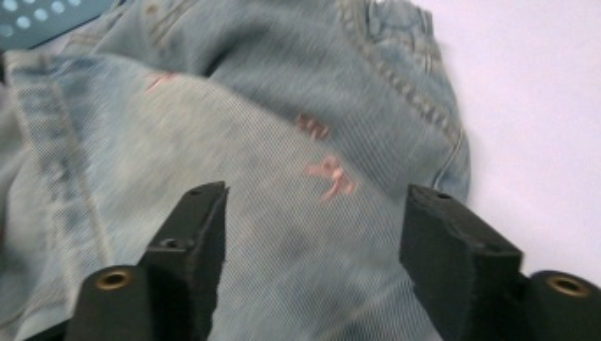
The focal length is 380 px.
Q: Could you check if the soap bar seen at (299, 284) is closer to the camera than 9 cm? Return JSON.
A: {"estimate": null}
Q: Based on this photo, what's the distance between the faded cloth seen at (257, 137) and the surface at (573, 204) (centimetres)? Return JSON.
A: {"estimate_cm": 15.6}
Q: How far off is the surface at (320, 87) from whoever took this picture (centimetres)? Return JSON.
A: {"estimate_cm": 19.5}
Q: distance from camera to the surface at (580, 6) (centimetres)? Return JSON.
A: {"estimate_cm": 28.3}
